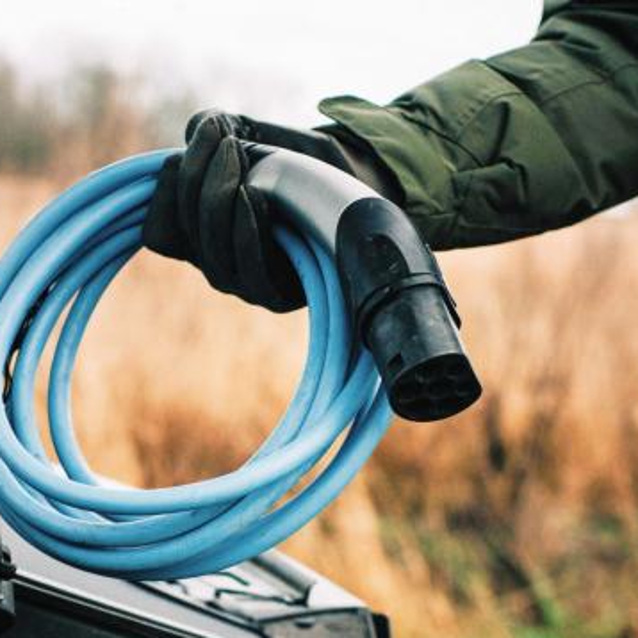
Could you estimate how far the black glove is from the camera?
4ft
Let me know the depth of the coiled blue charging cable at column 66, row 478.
4ft
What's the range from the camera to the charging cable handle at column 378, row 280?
4ft
